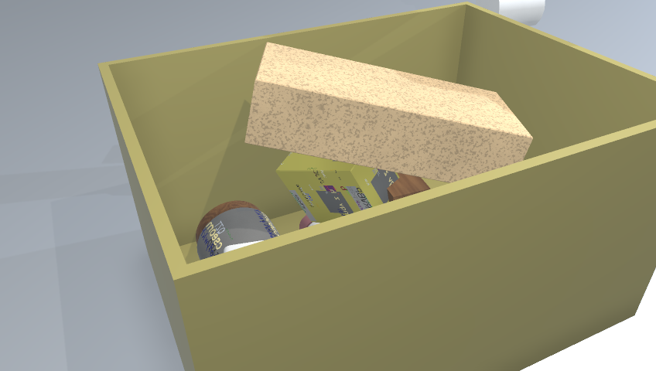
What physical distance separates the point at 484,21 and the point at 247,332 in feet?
1.46

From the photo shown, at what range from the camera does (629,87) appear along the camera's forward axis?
45.1 centimetres

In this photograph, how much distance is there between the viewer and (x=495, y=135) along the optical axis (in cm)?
41.8

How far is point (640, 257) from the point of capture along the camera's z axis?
458mm

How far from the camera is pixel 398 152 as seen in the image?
1.391ft

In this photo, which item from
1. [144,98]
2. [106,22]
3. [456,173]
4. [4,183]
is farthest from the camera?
[106,22]

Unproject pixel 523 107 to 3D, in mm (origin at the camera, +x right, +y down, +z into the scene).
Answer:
(204, -82, 568)

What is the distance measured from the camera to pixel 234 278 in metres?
0.27

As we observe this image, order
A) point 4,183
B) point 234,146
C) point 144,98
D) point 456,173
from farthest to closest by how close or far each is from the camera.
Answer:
point 4,183
point 234,146
point 144,98
point 456,173

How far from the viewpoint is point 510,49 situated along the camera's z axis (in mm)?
564

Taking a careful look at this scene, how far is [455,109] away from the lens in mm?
435

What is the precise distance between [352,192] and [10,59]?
93.3cm

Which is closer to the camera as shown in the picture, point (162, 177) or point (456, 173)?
point (456, 173)

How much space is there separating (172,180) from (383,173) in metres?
0.22

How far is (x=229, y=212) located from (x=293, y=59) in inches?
6.41

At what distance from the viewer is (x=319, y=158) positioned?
0.51 m

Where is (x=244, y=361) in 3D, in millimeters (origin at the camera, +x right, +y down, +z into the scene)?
(-46, 98, 303)

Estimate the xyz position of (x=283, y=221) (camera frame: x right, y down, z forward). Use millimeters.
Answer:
(-52, 42, 638)

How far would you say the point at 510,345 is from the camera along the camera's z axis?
0.43 m

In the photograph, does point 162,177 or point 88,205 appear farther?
point 88,205

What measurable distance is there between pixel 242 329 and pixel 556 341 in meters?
0.31

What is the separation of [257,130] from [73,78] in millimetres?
743

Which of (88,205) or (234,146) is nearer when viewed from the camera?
(234,146)
